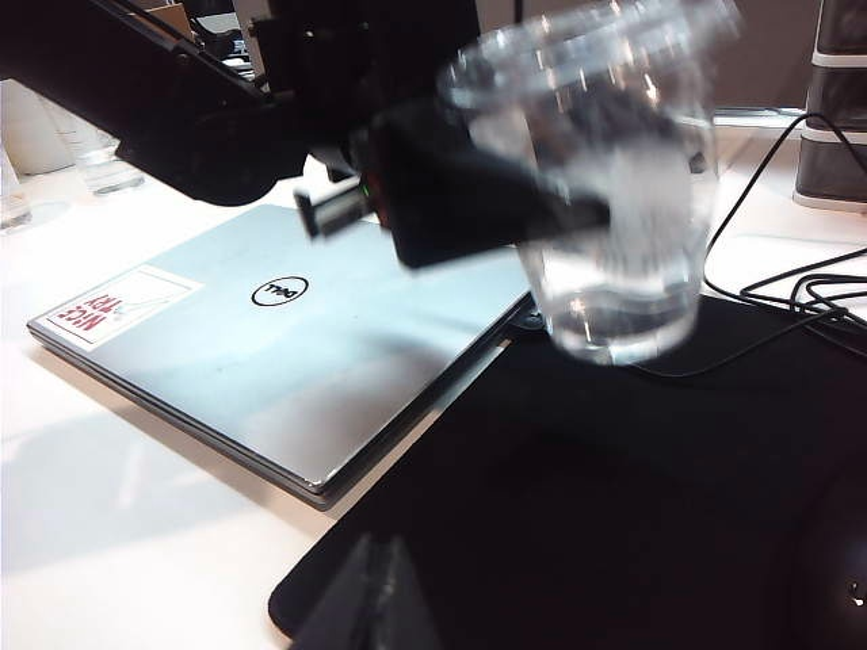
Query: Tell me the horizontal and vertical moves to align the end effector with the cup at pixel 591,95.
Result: 5.2 centimeters to the right, then 4.2 centimeters up
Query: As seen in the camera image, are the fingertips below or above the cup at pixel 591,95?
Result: below
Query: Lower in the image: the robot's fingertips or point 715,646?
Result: point 715,646
